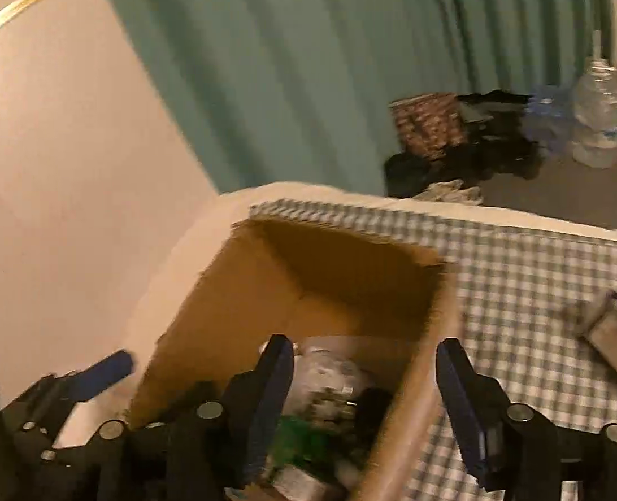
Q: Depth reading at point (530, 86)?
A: 1465 mm
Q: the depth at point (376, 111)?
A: 1201 mm
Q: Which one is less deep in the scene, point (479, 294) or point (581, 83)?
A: point (479, 294)
